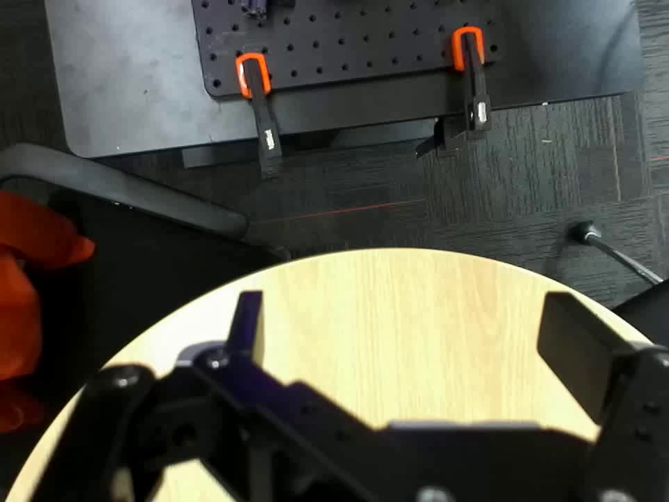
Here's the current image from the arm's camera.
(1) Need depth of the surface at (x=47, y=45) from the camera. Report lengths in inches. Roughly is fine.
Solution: 49
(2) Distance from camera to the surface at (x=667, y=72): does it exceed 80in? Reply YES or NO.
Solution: NO.
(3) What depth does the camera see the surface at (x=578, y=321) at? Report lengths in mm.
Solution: 142
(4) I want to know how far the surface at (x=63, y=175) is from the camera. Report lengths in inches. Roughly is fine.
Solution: 24
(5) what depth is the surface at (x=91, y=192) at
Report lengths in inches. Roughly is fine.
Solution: 25
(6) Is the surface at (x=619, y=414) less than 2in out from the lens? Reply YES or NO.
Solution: NO.
